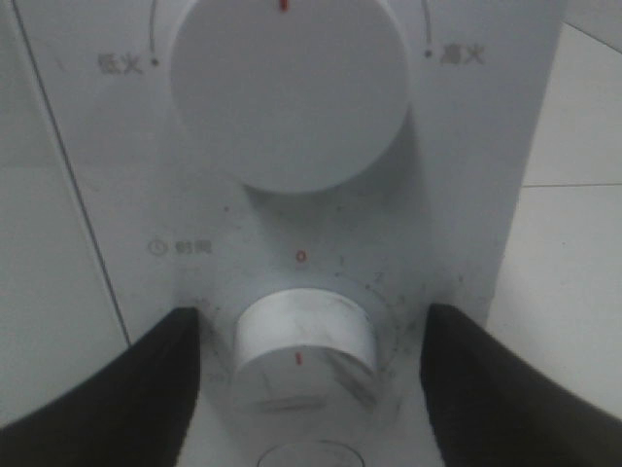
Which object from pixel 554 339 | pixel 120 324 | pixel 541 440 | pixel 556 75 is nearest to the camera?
pixel 541 440

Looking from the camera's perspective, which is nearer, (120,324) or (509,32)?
(509,32)

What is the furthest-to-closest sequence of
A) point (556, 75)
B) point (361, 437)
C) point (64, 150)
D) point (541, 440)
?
point (556, 75) → point (361, 437) → point (64, 150) → point (541, 440)

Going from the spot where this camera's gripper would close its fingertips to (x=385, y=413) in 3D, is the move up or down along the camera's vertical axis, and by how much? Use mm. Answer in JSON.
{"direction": "down", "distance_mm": 27}

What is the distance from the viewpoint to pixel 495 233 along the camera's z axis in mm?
108

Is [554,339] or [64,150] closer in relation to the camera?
[64,150]

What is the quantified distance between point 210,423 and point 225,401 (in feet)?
0.040

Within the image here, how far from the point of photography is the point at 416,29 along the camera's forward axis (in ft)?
0.274

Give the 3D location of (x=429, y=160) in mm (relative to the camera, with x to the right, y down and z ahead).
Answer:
(24, -11, 97)

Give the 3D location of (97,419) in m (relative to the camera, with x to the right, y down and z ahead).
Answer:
(-0.031, 0.030, 0.071)

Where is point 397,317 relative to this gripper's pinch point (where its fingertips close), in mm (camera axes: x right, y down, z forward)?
(21, -6, 1)

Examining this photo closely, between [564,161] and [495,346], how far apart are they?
392 millimetres

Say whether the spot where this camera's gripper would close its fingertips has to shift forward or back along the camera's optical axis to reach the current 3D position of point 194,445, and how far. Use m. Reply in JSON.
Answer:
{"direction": "forward", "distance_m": 0.032}

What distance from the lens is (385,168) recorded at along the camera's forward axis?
3.86 inches

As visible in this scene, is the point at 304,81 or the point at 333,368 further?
the point at 333,368

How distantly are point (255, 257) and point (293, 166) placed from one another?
0.037m

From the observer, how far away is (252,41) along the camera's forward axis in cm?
6.8

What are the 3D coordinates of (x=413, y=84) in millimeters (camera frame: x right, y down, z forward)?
(19, -24, 89)

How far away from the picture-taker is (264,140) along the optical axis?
0.251 ft

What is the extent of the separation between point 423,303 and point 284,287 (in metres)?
0.034

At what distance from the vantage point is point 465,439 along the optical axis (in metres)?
0.095

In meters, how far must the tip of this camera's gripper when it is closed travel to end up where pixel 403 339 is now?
0.025

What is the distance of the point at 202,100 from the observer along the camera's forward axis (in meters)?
0.073

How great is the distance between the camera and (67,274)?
11.4 cm

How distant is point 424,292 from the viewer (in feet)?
0.385

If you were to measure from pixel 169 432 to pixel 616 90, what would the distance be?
64.0 cm

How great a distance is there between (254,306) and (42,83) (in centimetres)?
6.5
